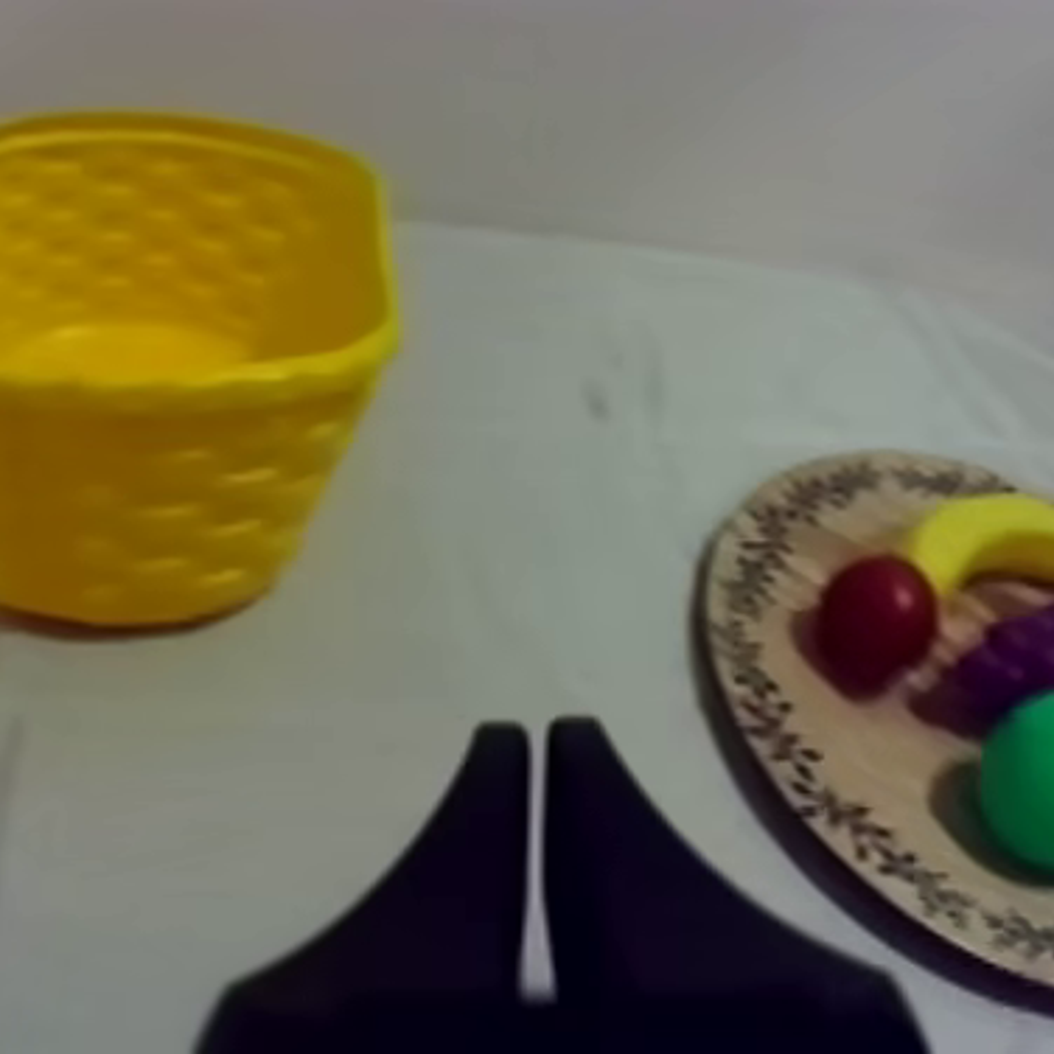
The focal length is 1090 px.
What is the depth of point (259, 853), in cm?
31.4
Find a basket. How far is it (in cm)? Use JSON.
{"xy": [121, 326], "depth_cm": 50.4}
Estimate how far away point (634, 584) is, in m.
0.447
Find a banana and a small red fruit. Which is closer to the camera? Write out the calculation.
Banana: at (996, 531), depth ≈ 47.3 cm
Small red fruit: at (873, 626), depth ≈ 40.1 cm
Comparison: 40.1 < 47.3
Closer: small red fruit
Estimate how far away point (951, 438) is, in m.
0.603
